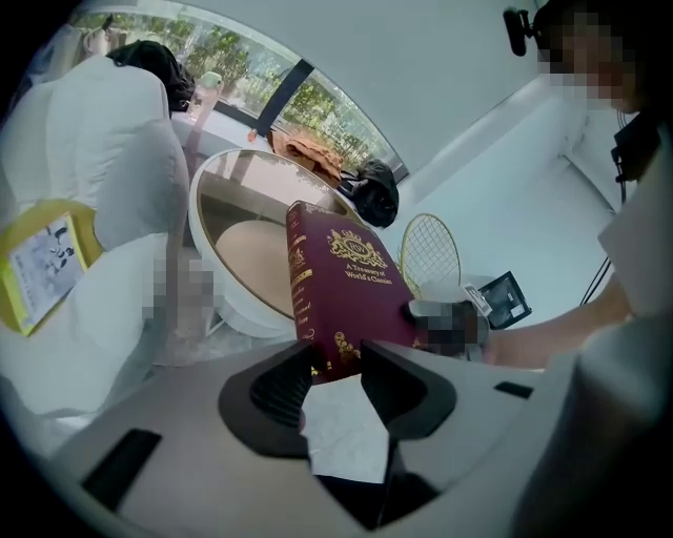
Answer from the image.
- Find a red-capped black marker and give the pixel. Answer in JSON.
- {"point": null}
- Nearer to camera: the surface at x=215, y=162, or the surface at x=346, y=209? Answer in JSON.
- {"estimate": "surface at x=215, y=162"}
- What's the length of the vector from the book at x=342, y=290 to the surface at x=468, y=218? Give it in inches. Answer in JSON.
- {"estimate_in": 66.2}
